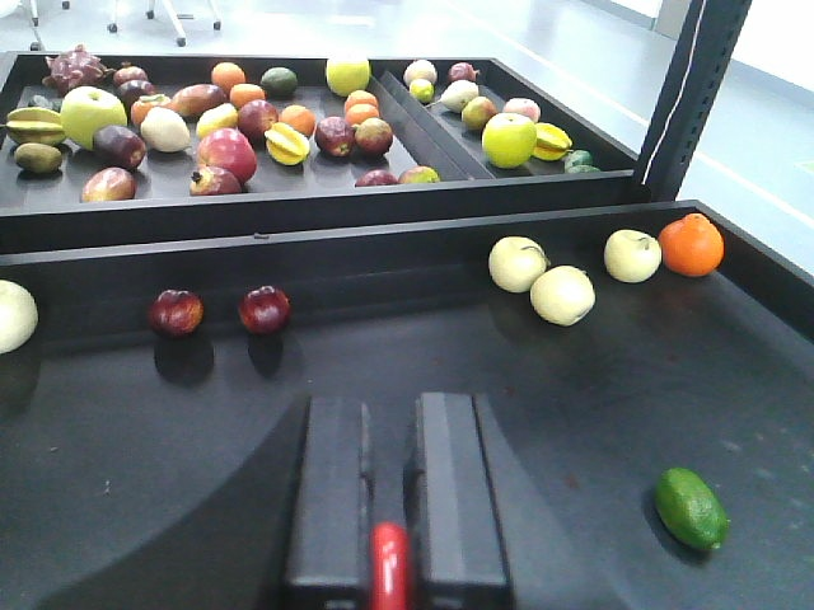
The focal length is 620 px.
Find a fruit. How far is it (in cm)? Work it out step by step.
Location: (691, 511)
Opposite edges: (668, 528), (713, 492)
Apparent span = √((713 - 668)² + (528 - 492)²) = 58 px
True span ≈ 5.4 cm
Depth = focal length · true span / apparent span = 620 · 5.4 / 58 = 57.7 cm
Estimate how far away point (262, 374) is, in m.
0.74
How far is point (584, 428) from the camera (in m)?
0.72
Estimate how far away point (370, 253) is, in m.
0.91
